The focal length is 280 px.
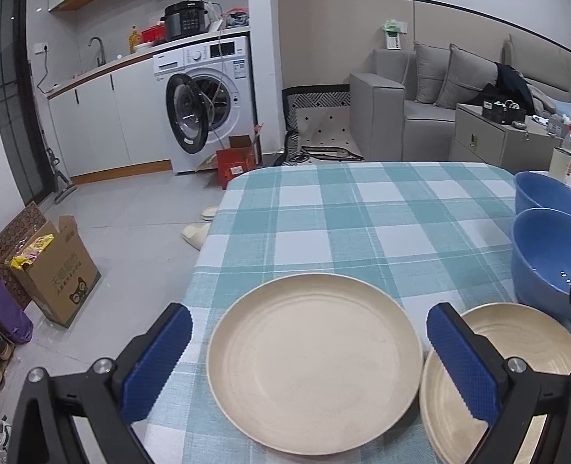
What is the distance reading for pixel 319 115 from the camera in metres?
2.073

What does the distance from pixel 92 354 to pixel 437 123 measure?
6.238 ft

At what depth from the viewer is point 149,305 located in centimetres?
91.5

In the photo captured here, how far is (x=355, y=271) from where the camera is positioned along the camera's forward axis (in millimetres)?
346

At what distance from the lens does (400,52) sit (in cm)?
160.4

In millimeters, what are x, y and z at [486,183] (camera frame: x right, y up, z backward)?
(444, 105, -503)

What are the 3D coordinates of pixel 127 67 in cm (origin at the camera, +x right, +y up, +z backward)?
(-109.9, 108.2, -144.1)

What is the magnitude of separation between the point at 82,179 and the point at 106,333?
1.842m

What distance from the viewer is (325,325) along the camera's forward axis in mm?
285

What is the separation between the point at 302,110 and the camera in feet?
6.726

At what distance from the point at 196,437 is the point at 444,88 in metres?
2.059

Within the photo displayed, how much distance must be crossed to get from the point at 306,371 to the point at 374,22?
2247 millimetres

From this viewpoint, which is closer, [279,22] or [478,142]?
[478,142]

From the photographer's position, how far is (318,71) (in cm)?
187.5

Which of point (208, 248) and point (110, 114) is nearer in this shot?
point (208, 248)

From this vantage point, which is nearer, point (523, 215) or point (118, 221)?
point (523, 215)

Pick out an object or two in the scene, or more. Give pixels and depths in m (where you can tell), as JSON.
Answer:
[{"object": "sofa", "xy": [427, 92], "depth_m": 1.602}, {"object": "washing machine", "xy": [207, 96]}, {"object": "checked tablecloth", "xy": [357, 211], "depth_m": 0.457}]

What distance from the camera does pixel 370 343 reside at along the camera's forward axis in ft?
0.837
